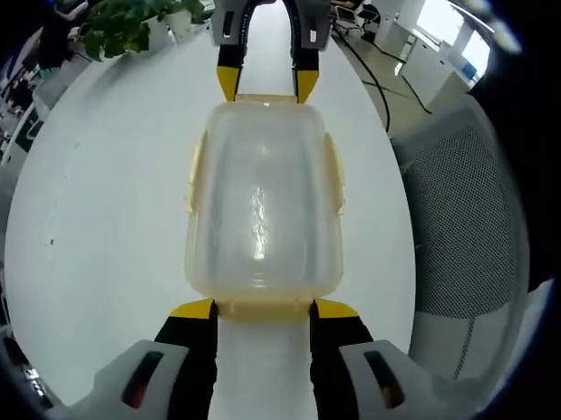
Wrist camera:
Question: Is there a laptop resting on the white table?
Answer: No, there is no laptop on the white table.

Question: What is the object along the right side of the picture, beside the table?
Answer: A grey mesh-backed chair

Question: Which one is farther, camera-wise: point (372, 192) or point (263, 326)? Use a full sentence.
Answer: Of point (372, 192) and point (263, 326), the one sitting further away is point (372, 192).

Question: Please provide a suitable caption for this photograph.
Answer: Black and grey grippers with yellow tips hold a translucent plastic container above a white table in an office.

